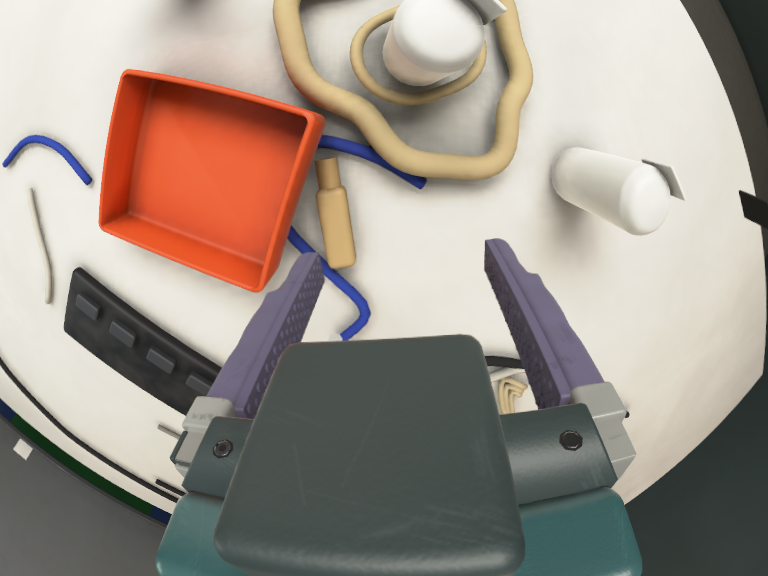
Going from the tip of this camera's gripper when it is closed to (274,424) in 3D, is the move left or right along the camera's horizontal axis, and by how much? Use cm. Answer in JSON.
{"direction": "left", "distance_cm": 2.2}

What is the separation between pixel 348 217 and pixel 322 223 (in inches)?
1.09

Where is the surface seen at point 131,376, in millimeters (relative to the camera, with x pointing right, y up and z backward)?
(-405, -142, -433)

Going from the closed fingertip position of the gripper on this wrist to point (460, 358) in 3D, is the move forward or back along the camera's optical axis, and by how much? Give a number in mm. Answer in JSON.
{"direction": "back", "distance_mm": 123}

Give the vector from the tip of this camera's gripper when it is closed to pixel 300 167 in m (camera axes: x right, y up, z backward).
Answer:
(-0.081, 0.091, -0.110)

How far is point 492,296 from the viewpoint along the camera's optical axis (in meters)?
0.44

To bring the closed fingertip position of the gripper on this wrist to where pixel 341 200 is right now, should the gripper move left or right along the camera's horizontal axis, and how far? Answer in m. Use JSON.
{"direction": "left", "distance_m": 0.052}

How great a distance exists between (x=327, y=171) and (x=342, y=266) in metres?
0.10

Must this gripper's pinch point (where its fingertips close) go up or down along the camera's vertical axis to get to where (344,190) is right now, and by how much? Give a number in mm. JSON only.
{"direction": "up", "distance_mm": 85}

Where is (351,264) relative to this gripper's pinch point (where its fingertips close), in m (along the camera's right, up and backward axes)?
(-0.044, 0.012, -0.202)

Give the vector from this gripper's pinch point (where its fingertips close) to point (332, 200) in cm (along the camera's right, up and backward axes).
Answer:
(-6.1, 7.4, -16.7)

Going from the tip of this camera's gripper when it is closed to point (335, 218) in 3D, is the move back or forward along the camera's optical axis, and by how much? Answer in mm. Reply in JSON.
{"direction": "forward", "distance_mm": 176}

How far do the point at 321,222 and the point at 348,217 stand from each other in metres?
0.03

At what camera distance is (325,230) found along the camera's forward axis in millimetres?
349

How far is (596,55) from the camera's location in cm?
29.3

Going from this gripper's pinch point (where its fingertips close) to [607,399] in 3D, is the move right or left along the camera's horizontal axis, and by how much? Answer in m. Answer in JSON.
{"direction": "right", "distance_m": 0.045}

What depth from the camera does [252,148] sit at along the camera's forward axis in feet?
1.02

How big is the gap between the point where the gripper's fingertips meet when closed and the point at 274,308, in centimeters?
7.0

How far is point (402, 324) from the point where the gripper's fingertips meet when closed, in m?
0.28

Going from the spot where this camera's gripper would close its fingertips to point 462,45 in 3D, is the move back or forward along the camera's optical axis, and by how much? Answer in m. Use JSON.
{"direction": "forward", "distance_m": 0.025}
